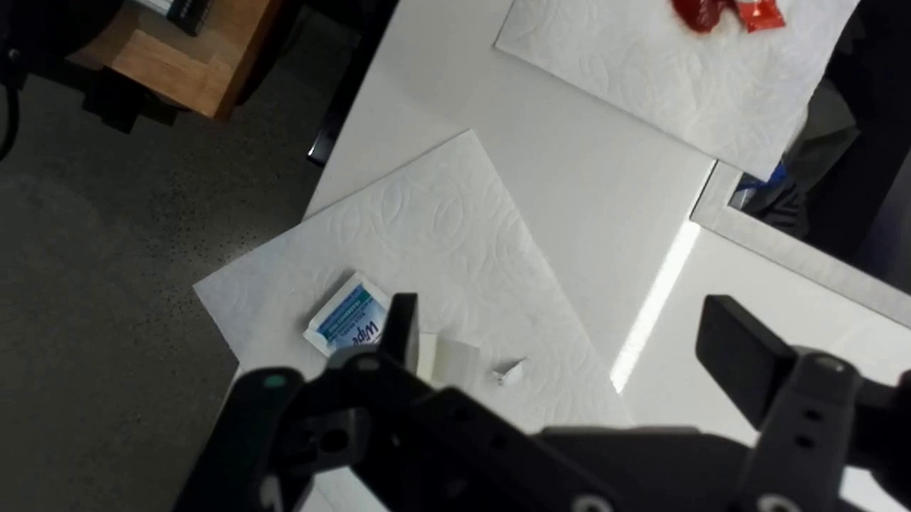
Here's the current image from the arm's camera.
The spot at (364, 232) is 0 millimeters above the table.
